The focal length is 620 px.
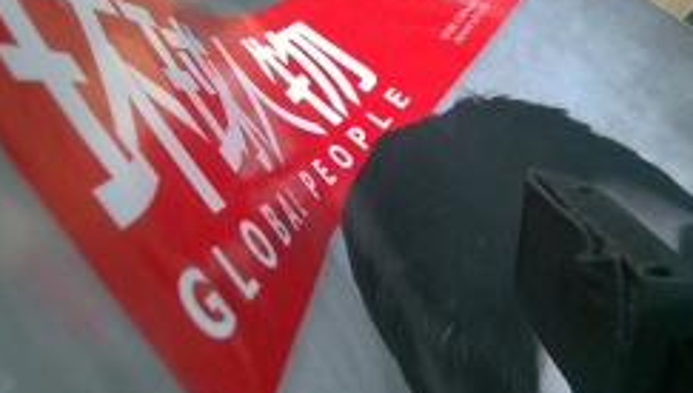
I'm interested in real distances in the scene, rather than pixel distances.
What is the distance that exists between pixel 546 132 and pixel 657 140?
0.110 feet

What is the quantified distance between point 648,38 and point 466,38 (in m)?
0.052

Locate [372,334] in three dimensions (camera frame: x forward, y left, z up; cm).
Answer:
(10.5, -0.4, -2.3)

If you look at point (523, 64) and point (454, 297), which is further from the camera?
point (523, 64)

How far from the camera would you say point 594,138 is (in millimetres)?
160

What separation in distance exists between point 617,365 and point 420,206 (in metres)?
0.059

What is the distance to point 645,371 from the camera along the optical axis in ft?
0.231

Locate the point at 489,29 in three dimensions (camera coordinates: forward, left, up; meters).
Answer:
(0.171, -0.039, 0.046)

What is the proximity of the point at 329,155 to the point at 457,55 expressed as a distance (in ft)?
0.192

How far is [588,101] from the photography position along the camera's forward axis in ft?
0.549

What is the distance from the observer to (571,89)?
0.550 feet

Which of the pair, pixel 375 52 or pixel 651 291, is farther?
pixel 375 52

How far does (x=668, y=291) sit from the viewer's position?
68 millimetres

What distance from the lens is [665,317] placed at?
0.225 ft

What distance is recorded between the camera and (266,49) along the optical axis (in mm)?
141

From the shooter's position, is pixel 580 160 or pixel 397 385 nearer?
pixel 397 385

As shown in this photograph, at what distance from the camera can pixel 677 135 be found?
0.541 ft

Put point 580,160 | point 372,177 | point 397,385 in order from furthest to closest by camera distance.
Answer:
point 580,160
point 372,177
point 397,385

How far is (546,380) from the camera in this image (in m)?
0.104

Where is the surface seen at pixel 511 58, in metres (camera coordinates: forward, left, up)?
(0.168, -0.044, 0.037)

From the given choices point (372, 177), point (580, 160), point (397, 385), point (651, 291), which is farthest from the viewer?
point (580, 160)
